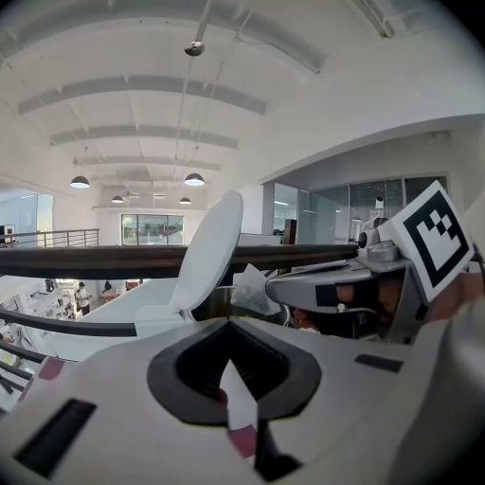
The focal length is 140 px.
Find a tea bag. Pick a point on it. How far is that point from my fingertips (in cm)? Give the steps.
Where the fingertips would meet: at (234, 310), depth ≈ 11.0 cm
Tea bag: at (249, 285), depth ≈ 16.0 cm
Forward = object depth − fingertip depth = 16.0 − 11.0 = 5.0 cm
Right of the fingertips ≈ 2.0 cm
Down from the fingertips ≈ -0.6 cm
Total distance = √(forward² + right² + down²) = √(5.0² + 2.0² + (-0.6)²) = 5.4 cm
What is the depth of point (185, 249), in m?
0.330
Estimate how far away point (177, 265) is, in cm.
32.2
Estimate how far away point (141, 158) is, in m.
4.059
